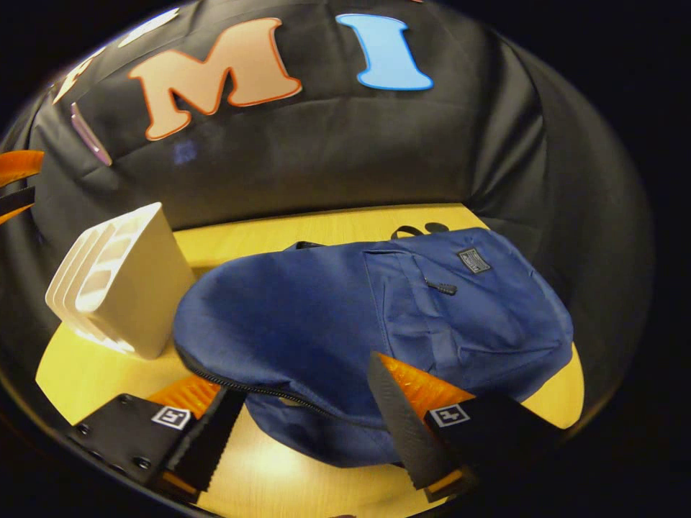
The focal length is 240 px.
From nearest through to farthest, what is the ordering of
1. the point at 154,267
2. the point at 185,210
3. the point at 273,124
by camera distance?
the point at 154,267 → the point at 273,124 → the point at 185,210

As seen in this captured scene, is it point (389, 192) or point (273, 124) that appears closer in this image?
point (273, 124)

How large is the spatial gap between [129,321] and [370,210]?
60.2 cm

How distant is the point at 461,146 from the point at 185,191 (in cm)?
76.5

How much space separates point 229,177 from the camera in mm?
497

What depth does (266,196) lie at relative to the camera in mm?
560

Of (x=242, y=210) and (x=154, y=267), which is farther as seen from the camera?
(x=242, y=210)

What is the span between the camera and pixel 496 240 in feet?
1.140

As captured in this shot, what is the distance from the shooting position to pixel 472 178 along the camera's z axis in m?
0.562

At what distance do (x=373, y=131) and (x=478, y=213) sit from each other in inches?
17.61

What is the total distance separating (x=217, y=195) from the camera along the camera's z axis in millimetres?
531

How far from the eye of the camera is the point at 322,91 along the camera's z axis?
0.373 metres

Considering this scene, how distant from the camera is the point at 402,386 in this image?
9.0 cm

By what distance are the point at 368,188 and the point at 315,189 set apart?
135 mm

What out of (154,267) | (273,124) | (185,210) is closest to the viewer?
(154,267)

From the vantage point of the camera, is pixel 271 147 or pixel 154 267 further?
pixel 271 147

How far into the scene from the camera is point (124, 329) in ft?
0.651

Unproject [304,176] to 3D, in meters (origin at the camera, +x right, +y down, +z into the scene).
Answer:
(-0.094, -0.230, 0.527)

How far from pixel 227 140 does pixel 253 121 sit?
0.265 feet

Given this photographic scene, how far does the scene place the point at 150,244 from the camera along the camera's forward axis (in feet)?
0.882

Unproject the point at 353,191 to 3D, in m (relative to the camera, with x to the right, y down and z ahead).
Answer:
(0.025, -0.196, 0.565)

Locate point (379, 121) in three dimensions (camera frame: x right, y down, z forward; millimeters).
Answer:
(91, -354, 437)

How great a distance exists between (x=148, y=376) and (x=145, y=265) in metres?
0.230
